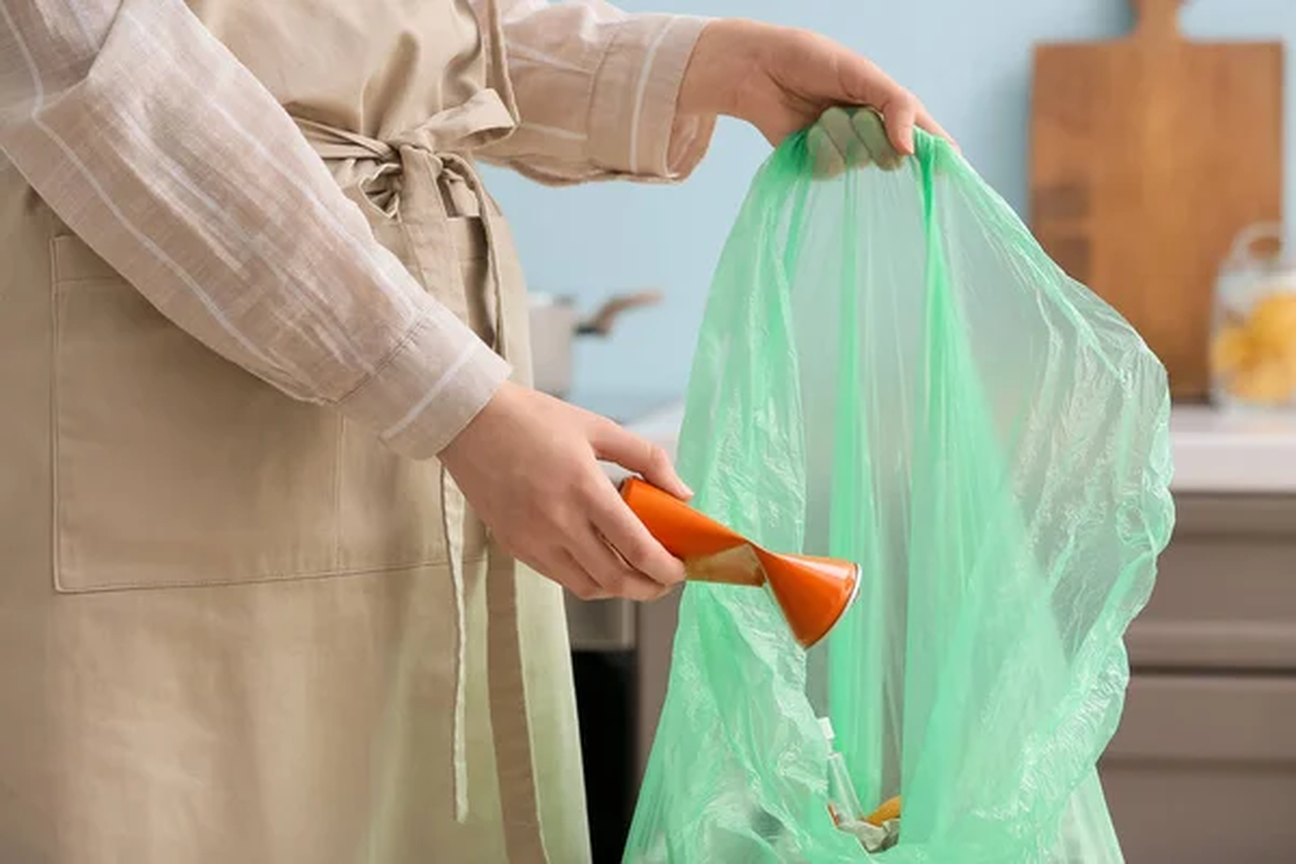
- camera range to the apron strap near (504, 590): 156 centimeters
